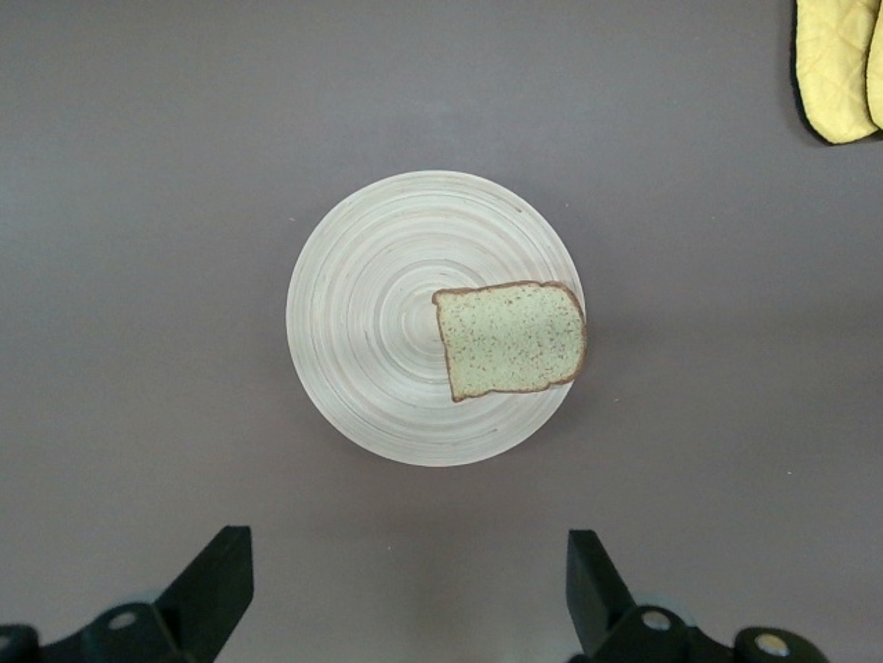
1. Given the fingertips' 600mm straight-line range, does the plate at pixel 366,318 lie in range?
yes
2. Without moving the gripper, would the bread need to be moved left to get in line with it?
yes
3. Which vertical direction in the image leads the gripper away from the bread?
down
